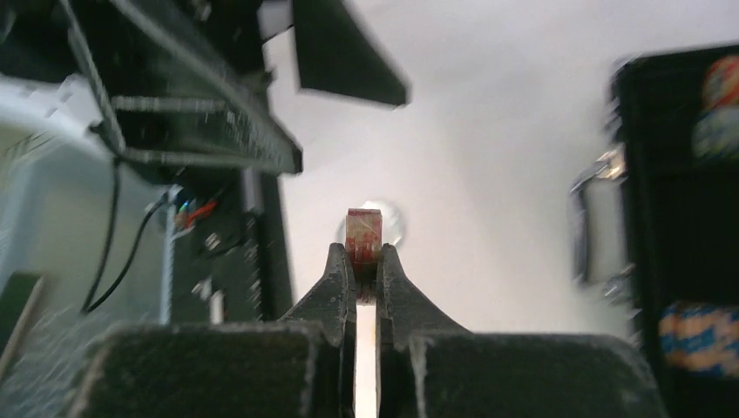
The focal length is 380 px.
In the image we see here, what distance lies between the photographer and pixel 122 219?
0.529m

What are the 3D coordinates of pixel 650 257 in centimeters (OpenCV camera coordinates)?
(17.9, 3.1, 24.0)

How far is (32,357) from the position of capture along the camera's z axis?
47.7 centimetres

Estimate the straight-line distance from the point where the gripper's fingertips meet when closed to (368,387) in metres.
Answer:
0.063

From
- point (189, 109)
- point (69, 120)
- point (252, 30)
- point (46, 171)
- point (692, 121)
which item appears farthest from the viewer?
point (46, 171)

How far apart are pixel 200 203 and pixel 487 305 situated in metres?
0.355

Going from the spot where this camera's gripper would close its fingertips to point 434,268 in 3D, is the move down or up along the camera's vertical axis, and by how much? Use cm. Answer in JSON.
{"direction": "down", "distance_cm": 3.6}

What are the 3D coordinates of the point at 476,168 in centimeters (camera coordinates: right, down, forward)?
(9.9, -3.9, 35.8)

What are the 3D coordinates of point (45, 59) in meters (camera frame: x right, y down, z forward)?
(-0.205, -0.094, 0.233)

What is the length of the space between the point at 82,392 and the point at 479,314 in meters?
0.303

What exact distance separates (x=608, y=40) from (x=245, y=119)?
37.8cm

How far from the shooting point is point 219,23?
202 mm

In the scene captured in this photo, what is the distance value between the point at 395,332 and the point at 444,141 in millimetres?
337

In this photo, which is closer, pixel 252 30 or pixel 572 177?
pixel 252 30

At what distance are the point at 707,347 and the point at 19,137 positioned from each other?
3.656 ft

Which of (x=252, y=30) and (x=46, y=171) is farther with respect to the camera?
(x=46, y=171)

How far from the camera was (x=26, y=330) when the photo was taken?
19.83 inches

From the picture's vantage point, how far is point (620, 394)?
3.0cm

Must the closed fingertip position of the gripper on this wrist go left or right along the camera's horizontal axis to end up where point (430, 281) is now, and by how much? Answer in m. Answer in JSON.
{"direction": "right", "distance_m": 0.053}

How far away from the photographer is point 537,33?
398 mm

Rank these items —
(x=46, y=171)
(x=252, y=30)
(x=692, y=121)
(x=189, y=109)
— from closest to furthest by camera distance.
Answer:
(x=189, y=109) → (x=252, y=30) → (x=692, y=121) → (x=46, y=171)

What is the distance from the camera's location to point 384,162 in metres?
0.402

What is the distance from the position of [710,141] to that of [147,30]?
1.124ft

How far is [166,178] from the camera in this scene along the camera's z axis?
0.388 metres

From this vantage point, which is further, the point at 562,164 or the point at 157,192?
the point at 157,192

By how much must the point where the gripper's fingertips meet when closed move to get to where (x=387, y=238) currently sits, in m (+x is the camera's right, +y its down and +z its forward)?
(0.015, 0.011, 0.211)

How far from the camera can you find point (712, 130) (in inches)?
10.16
